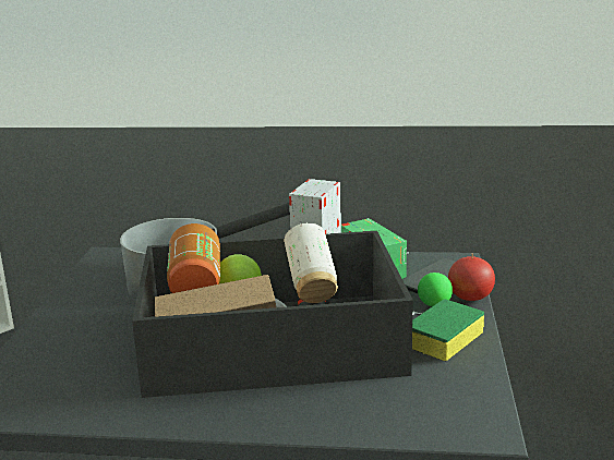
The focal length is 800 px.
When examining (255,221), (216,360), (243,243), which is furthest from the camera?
(255,221)

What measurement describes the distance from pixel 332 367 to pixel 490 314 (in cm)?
32.4

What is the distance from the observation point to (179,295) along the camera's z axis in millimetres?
1149

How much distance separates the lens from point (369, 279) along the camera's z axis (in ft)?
4.472

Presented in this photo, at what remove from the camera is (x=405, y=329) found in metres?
1.115

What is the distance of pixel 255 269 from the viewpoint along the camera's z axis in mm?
1243

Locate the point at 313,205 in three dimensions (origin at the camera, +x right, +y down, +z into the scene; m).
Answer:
(0.011, -0.042, 1.376)

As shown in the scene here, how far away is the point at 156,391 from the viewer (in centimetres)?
110.9

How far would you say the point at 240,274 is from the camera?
1.227 m

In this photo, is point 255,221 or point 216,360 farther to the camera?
point 255,221

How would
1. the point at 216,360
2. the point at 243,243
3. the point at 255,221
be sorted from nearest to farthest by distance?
1. the point at 216,360
2. the point at 243,243
3. the point at 255,221

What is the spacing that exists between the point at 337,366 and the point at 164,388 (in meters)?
0.242

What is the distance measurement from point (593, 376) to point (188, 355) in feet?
6.555

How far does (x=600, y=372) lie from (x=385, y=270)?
1.778 meters

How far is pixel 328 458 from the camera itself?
1005mm

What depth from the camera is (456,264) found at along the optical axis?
134.2 cm

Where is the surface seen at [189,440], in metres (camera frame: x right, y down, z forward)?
(-0.149, 0.268, 1.019)

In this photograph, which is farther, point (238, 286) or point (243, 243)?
point (243, 243)

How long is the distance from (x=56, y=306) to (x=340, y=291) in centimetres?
49.0

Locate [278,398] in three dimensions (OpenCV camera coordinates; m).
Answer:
(-0.039, 0.231, 1.101)

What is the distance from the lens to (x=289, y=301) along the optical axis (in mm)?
1362

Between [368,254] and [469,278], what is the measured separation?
0.558ft
